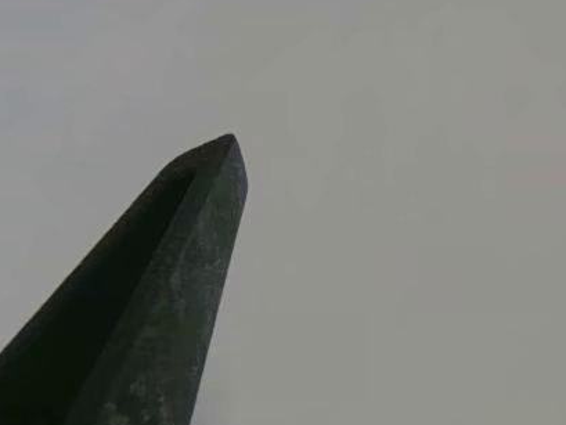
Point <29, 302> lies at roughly 275 millimetres from the camera.
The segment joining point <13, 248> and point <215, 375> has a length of 94 millimetres.
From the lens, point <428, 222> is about 244 millimetres away.
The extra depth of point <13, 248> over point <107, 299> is 198 millimetres.
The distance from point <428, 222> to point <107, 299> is 158 millimetres.
